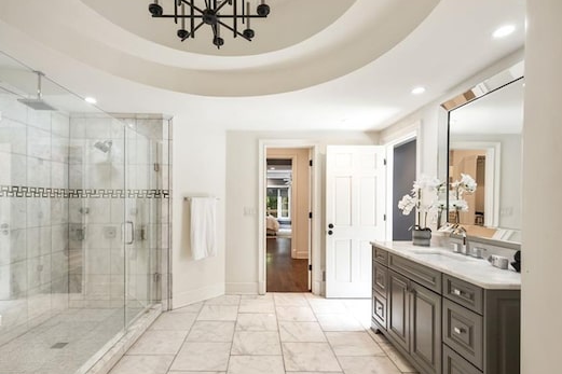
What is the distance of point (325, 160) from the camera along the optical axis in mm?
4048

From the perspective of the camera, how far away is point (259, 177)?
13.0ft

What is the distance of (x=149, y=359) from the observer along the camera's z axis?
2175 millimetres

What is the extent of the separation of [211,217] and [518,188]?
9.64 ft

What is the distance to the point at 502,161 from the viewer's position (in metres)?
2.16

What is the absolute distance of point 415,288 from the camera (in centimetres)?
215

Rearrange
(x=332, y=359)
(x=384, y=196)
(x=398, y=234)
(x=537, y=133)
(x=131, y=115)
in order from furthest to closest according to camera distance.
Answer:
(x=398, y=234) → (x=384, y=196) → (x=131, y=115) → (x=332, y=359) → (x=537, y=133)

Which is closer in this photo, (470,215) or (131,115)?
(470,215)

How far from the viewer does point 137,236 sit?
321cm

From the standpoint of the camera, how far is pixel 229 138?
3.96m

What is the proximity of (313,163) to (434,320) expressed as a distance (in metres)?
2.58

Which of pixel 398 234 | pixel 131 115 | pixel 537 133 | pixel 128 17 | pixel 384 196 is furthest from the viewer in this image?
pixel 398 234

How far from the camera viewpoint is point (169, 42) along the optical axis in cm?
214

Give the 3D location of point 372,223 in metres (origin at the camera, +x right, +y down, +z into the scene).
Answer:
(1.19, 0.49, 3.90)

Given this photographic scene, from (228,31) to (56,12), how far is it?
1.12 m

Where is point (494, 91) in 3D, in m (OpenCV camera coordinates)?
(1.51, -0.68, 2.23)

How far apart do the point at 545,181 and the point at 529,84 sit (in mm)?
399

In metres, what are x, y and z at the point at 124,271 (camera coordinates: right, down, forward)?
(-1.72, 0.92, 2.99)

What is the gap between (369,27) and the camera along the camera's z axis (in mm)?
2078

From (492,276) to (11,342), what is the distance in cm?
342

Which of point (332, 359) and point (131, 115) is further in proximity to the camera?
point (131, 115)

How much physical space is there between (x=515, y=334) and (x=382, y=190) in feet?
8.31
